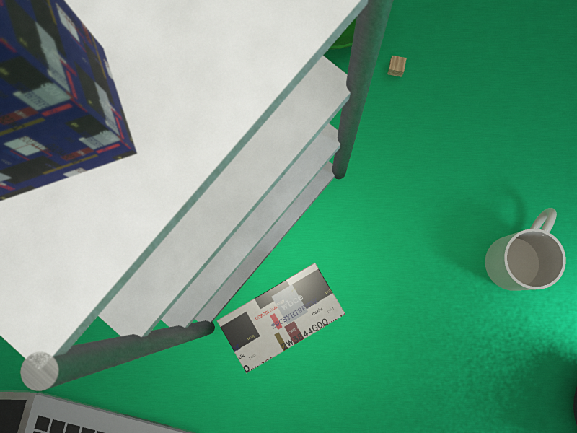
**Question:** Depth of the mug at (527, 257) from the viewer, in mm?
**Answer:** 792mm

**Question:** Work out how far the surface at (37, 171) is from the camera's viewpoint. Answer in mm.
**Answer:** 291mm

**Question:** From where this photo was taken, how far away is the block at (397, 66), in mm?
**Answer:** 814mm

